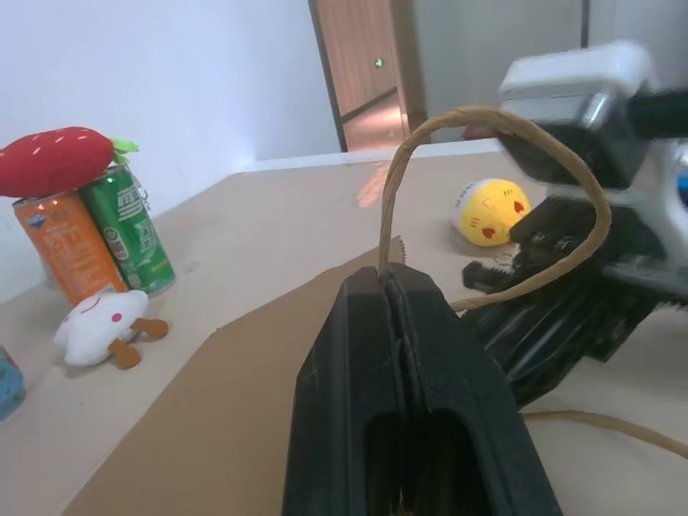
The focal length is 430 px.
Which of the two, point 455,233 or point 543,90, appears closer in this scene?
point 543,90

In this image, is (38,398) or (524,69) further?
(38,398)

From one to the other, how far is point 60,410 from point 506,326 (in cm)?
36.4

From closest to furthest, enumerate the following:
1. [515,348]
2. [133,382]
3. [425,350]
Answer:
[425,350]
[515,348]
[133,382]

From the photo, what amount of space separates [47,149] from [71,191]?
1.78 inches

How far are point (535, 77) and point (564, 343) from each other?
0.088m

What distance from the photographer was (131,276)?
1.541 feet

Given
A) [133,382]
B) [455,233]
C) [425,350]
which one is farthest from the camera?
[455,233]

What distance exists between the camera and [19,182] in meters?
0.388

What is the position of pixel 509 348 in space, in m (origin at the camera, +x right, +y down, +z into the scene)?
(0.048, 0.027, 0.123)

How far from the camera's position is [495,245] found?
40.9 cm

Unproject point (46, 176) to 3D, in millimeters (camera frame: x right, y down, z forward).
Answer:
(-280, -75, 397)

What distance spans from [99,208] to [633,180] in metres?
0.472

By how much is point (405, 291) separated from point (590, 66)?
0.353 feet

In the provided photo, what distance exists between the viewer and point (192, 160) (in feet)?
2.766

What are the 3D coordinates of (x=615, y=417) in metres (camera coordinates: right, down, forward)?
(0.143, 0.085, 0.222)

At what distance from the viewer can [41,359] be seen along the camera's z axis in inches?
16.36

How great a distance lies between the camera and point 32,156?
15.43 inches

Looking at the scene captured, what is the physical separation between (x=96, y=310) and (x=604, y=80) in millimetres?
418

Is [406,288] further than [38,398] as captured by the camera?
No

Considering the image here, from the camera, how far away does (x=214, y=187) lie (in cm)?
87.1

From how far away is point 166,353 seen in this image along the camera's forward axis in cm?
37.9

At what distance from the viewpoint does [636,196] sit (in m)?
0.148
